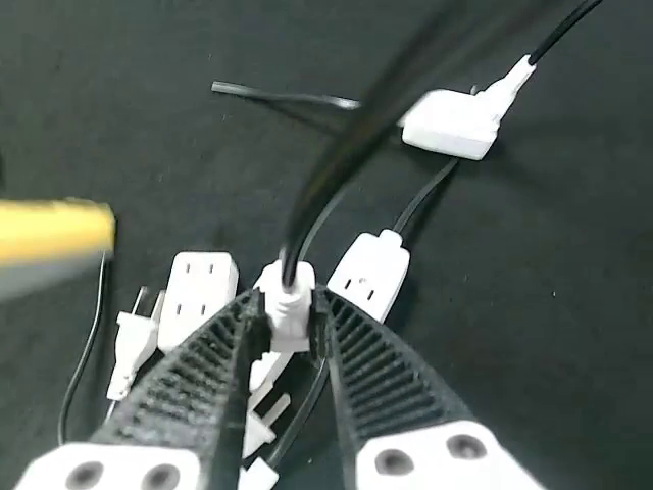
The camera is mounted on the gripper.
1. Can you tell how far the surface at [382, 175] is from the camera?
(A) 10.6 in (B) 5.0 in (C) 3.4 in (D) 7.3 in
(A) 10.6 in
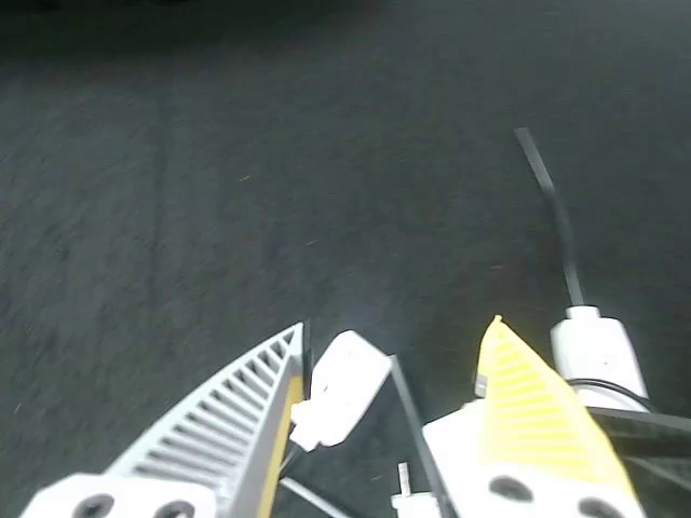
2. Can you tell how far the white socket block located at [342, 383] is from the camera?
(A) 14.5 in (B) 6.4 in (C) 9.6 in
(C) 9.6 in
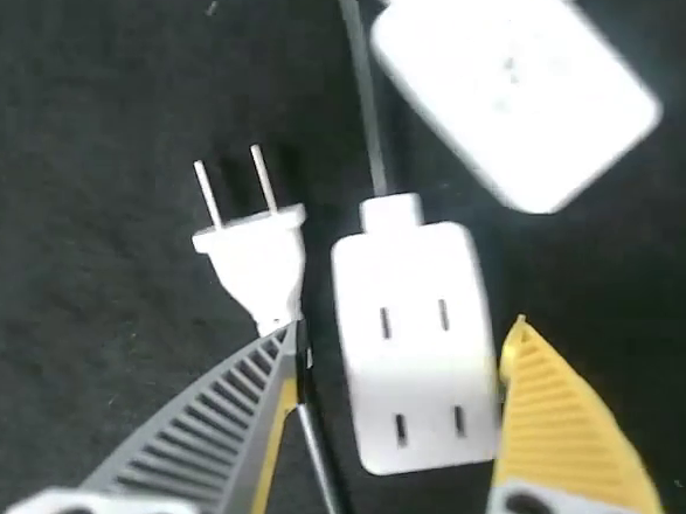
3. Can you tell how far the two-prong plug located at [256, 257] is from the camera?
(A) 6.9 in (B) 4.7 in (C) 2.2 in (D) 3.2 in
(B) 4.7 in
